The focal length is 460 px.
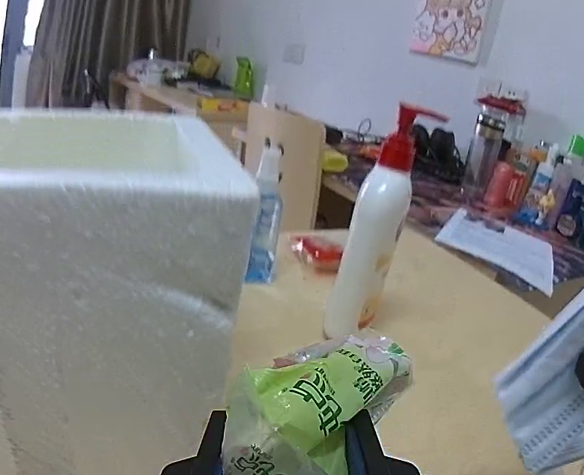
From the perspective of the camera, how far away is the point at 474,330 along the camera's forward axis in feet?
1.462

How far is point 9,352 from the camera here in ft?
0.487

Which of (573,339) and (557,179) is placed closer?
(573,339)

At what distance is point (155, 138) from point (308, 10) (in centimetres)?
197.2

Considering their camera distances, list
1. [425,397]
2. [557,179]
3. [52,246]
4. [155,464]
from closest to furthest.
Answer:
1. [52,246]
2. [155,464]
3. [425,397]
4. [557,179]

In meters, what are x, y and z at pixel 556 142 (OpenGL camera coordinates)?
(0.697, 0.274, -1.068)

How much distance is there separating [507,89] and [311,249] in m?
1.009

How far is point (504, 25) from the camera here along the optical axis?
116.4 cm

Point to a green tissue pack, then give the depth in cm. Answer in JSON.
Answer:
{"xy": [306, 443], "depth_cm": 8.9}

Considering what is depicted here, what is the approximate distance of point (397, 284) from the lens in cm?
51.0

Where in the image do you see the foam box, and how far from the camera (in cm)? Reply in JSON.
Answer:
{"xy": [37, 299], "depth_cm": 14.5}

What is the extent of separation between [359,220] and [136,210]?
216 mm

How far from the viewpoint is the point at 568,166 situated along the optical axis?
0.987m

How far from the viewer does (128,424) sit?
182 mm

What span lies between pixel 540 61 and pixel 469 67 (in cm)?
24.8

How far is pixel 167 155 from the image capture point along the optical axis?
27.6cm

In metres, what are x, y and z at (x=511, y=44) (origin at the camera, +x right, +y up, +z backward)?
(0.627, 0.582, -1.155)

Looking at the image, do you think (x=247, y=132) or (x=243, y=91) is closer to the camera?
(x=247, y=132)

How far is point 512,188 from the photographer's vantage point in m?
1.067
